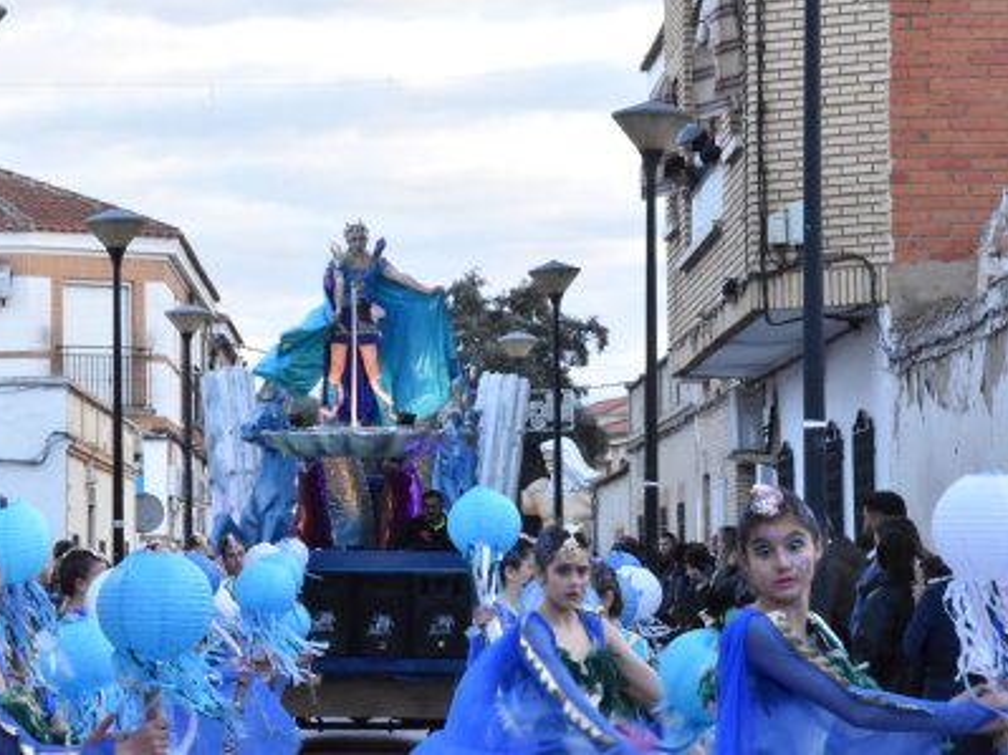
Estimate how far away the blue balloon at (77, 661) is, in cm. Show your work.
Endpoints: (80, 615), (80, 697)
Real size ≈ 24.6 cm
Size in pixels = 697 - 615 = 82 px
Focal length ≈ 3350 px
Depth = focal length * real size / size in pixels = 3350 * 24.6 / 82 = 1005.0 cm
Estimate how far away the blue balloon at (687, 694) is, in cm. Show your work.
Endpoints: (688, 630), (681, 748)
Real size ≈ 39.6 cm
Size in pixels = sqrt((688 - 681)^2 + (748 - 630)^2) = 118 px
Depth = focal length * real size / size in pixels = 3350 * 39.6 / 118 = 1124.2 cm
